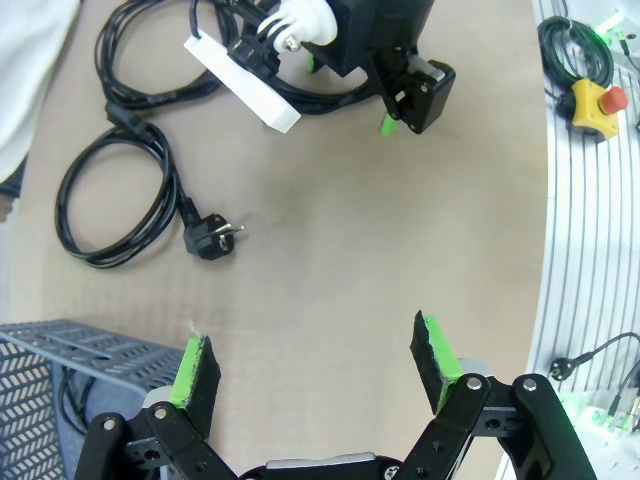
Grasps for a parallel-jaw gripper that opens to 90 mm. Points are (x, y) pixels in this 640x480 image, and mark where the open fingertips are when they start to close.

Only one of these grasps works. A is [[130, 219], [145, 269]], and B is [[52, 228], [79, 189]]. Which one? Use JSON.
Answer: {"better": "A", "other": "slips"}

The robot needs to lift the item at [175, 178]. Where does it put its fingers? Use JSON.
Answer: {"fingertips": [[138, 218], [165, 244]]}

